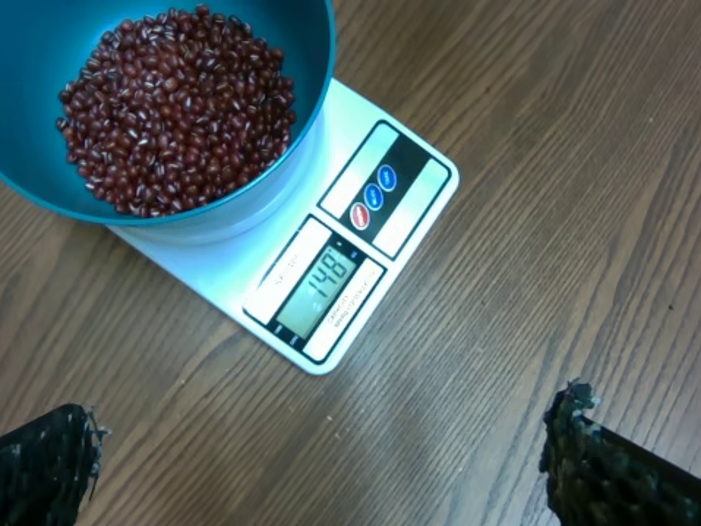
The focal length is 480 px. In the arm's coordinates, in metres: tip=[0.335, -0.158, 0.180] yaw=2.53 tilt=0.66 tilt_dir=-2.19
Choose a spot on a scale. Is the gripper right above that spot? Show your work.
Scale: pixel (296, 255)
Where the gripper would land: (320, 388)
Gap right in the image ≈ -0.015 m
Gap up in the image ≈ 0.074 m
Image right, in the arm's axes = (cos(yaw), sin(yaw)) = (cos(2.53), sin(2.53)) = (-0.819, 0.574)
Image up, in the arm's axes = (-sin(yaw), cos(yaw)) = (-0.574, -0.819)
Move = gap right · image right + gap up · image up = -0.015 · (-0.819, 0.574) + 0.074 · (-0.574, -0.819) = (-0.030, -0.069) m
Target = tip + move = (0.335, -0.158) + (-0.030, -0.069) = (0.305, -0.227) m
Length of the move = √((-0.030)² + (-0.069)²) = 0.075 m
Lined up (within 0.02 m)? 0.075 ≥ 0.02, so no
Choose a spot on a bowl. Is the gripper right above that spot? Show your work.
Bowl: pixel (19, 44)
Where the gripper would land: (320, 388)
Gap right in the image ≈ -0.149 m
Gap up in the image ≈ 0.165 m
Image right, in the arm's axes = (cos(yaw), sin(yaw)) = (cos(2.53), sin(2.53)) = (-0.819, 0.574)
Image up, in the arm's axes = (-sin(yaw), cos(yaw)) = (-0.574, -0.819)
Move = gap right · image right + gap up · image up = -0.149 · (-0.819, 0.574) + 0.165 · (-0.574, -0.819) = (0.027, -0.221) m
Target = tip + move = (0.335, -0.158) + (0.027, -0.221) = (0.362, -0.379) m
Length of the move = √(0.027² + (-0.221)²) = 0.223 m
Lined up (within 0.02 m)? 0.223 ≥ 0.02, so no
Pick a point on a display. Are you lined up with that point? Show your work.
Display: pixel (315, 293)
Where the gripper would land: (320, 388)
Gap right in the image ≈ -0.004 m
Gap up in the image ≈ 0.052 m
Image right, in the arm's axes = (cos(yaw), sin(yaw)) = (cos(2.53), sin(2.53)) = (-0.819, 0.574)
Image up, in the arm's axes = (-sin(yaw), cos(yaw)) = (-0.574, -0.819)
Move = gap right · image right + gap up · image up = -0.004 · (-0.819, 0.574) + 0.052 · (-0.574, -0.819) = (-0.027, -0.045) m
Target = tip + move = (0.335, -0.158) + (-0.027, -0.045) = (0.308, -0.203) m
Length of the move = √((-0.027)² + (-0.045)²) = 0.052 m
Lined up (within 0.02 m)? 0.052 ≥ 0.02, so no
